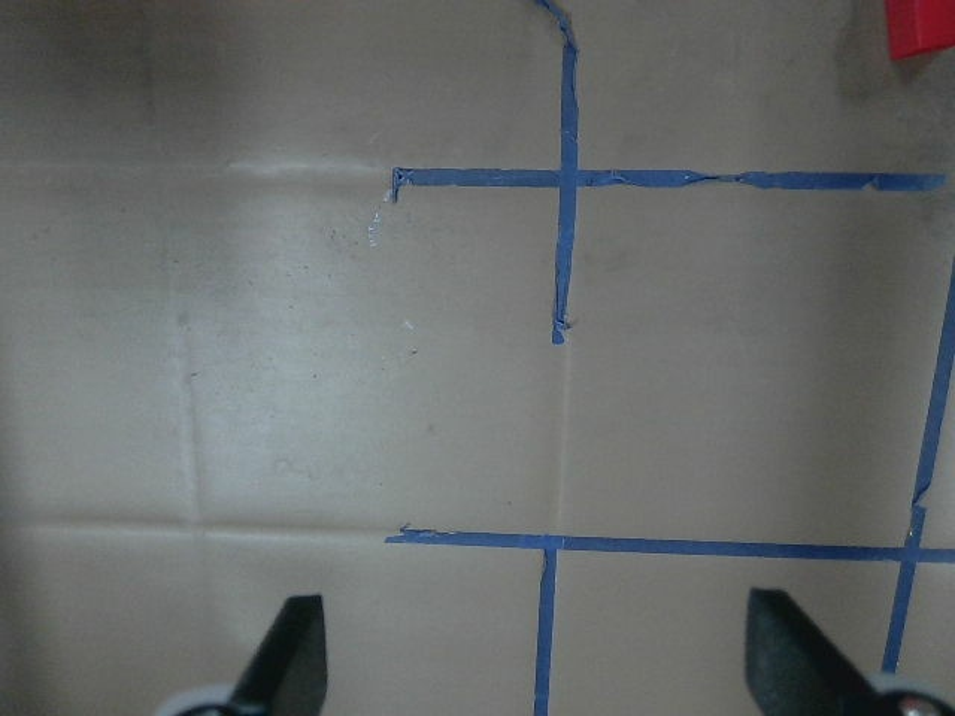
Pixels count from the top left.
Input: What planar move lines the claw up with the red block, no forward motion?
A. right 22 cm; up 21 cm
B. left 22 cm; down 21 cm
C. left 22 cm; up 21 cm
D. right 22 cm; down 21 cm
Output: A. right 22 cm; up 21 cm
Input: How deep is the red block relative to the fingertips, in the gripper's pointing direction?
A. 22 cm
B. 65 cm
C. 38 cm
Output: A. 22 cm
